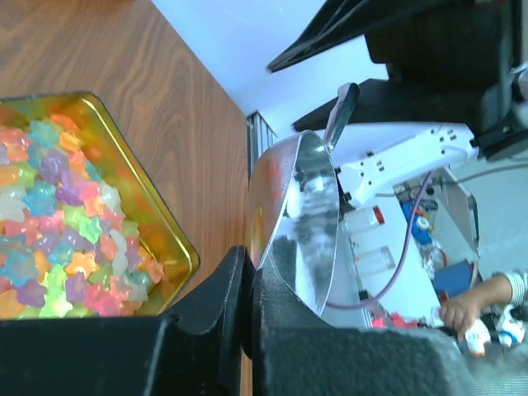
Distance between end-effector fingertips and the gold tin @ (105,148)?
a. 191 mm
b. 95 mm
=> a
